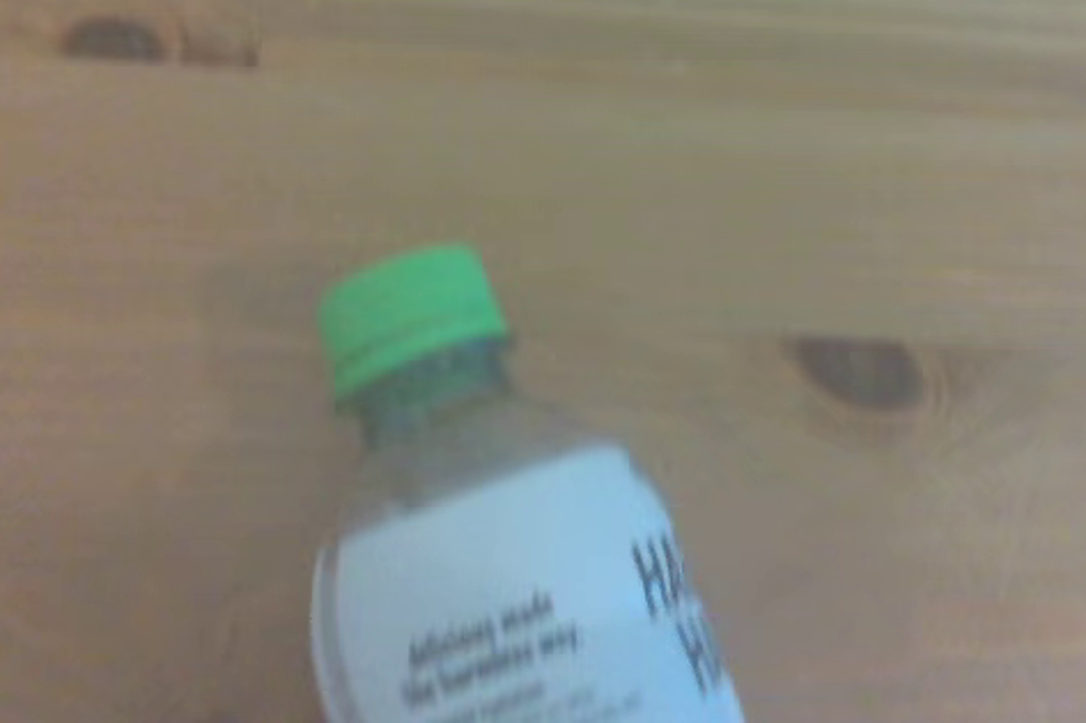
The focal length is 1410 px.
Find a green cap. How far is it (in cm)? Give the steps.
Pixel: (402, 308)
Edges: (327, 343), (488, 281)
Size in the image = √((488 - 327)² + (343 - 281)²) = 173 px
Physical size ≈ 2.7 cm
Depth = focal length × physical size / size in the image = 1410 × 2.7 / 173 = 22.0 cm
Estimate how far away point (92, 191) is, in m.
0.274
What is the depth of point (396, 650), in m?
0.193
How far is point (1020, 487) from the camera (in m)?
0.276
